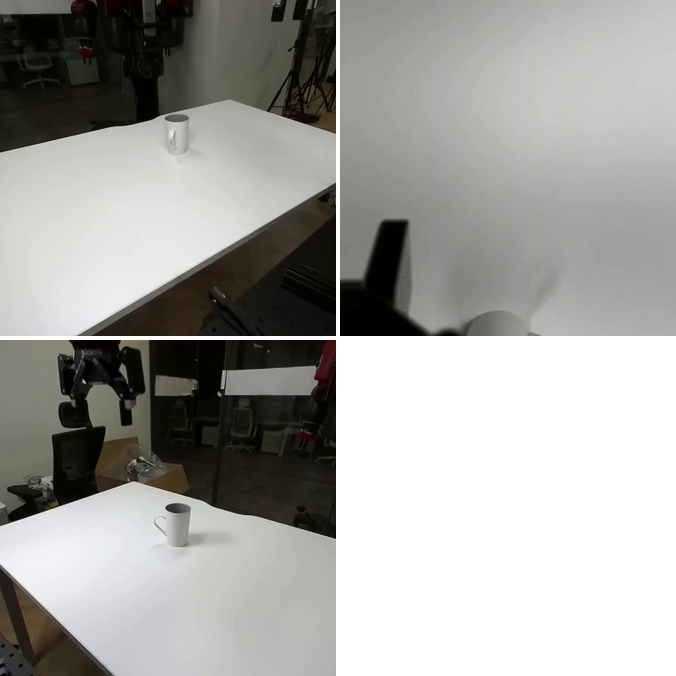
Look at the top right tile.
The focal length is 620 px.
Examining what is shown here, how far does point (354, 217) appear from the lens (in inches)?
23.62

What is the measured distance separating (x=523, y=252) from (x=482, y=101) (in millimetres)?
161

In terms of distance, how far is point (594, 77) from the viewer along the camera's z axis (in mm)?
565

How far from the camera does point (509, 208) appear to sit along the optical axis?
60.6 centimetres

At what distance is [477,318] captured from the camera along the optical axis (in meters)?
0.647

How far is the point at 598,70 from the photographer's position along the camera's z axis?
56.3cm

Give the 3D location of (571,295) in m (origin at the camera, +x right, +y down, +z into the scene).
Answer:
(0.065, 0.132, 0.647)

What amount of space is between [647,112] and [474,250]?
0.213m

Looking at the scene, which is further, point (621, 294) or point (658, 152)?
point (621, 294)

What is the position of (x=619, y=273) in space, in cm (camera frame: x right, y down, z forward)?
(11.2, 10.8, 64.1)

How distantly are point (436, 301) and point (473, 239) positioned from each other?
8.2cm

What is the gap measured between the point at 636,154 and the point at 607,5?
5.58 inches

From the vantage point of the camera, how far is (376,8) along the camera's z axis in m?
0.531

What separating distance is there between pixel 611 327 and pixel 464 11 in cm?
36.1

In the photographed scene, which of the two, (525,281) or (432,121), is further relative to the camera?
(525,281)

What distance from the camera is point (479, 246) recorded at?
619 mm

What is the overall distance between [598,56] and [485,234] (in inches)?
7.93

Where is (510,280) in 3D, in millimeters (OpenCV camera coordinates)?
(2, 115, 636)

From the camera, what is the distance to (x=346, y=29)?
1.755 ft

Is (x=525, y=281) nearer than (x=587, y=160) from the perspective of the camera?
No

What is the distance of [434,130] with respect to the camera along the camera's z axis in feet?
1.880
